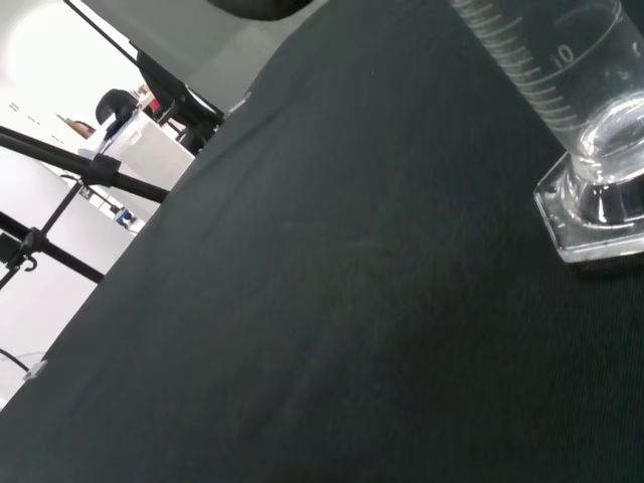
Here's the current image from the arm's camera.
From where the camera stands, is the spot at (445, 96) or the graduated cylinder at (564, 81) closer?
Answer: the graduated cylinder at (564, 81)
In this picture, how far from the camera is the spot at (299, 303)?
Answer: 10.3 inches
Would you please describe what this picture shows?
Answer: A tilted view shows a clear graduated cylinder standing on a dark cloth-covered surface, with black poles and a cluttered white work area in the background.
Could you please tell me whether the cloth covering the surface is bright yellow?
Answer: No, the cloth is a dark, nearly black colour.
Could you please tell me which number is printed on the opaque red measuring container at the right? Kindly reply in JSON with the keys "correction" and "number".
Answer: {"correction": "The measuring container is clear and transparent, not opaque red.", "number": "10"}
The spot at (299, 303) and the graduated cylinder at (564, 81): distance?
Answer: 5.9 inches
